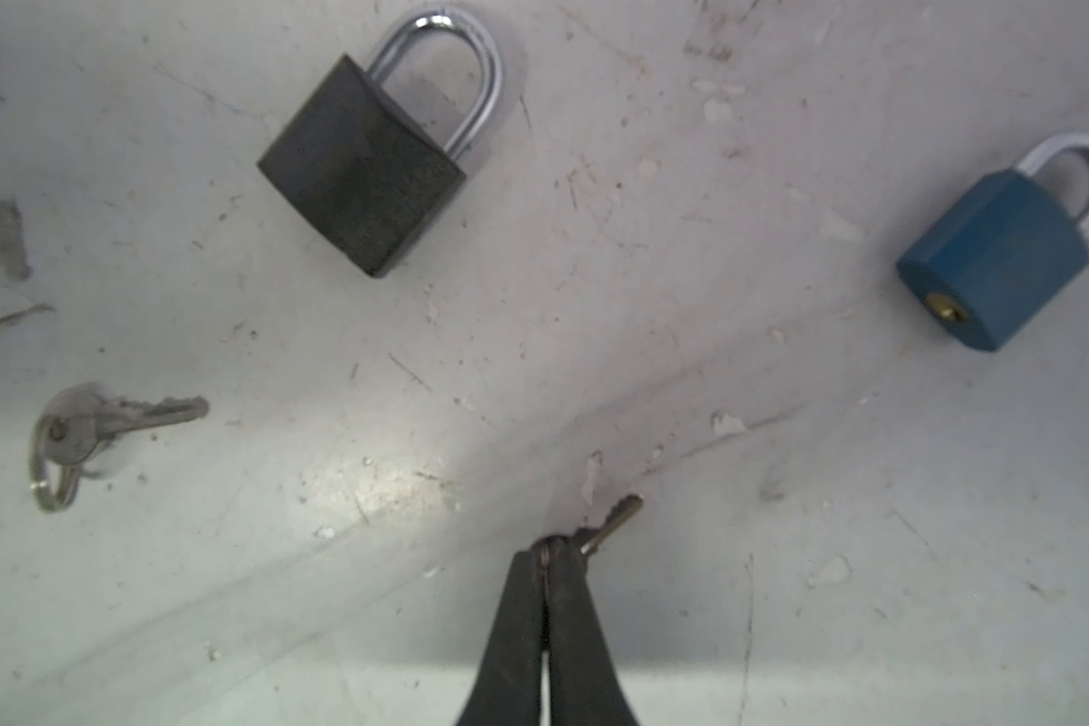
Operator: What width must the gripper clear to close on the black padlock at (x=353, y=161)?
Robot: The black padlock at (x=353, y=161) is roughly 3.2 cm across.
Operator: What is the depth value of the blue padlock at (x=1004, y=252)?
Robot: From where the picture was taken, the blue padlock at (x=1004, y=252) is about 8.6 cm away.
Operator: Check the length of the black padlock at (x=353, y=161).
Robot: The longest side of the black padlock at (x=353, y=161) is approximately 5.3 cm.
